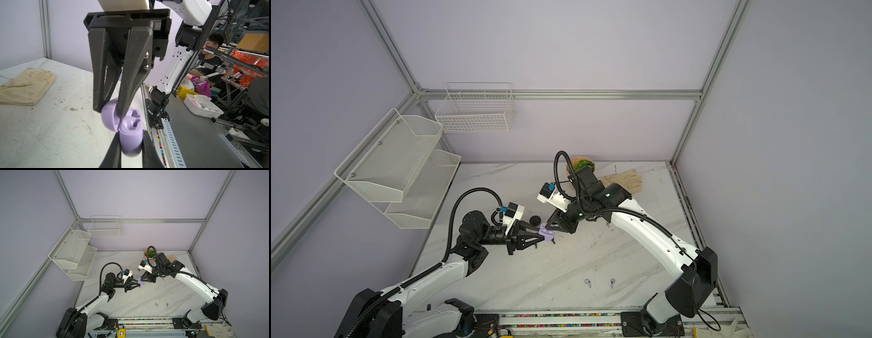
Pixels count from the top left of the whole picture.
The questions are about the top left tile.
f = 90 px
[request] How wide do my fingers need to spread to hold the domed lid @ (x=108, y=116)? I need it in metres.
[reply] I'd put it at 0.014 m.
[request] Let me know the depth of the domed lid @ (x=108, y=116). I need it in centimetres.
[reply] About 8.3 cm from the camera.
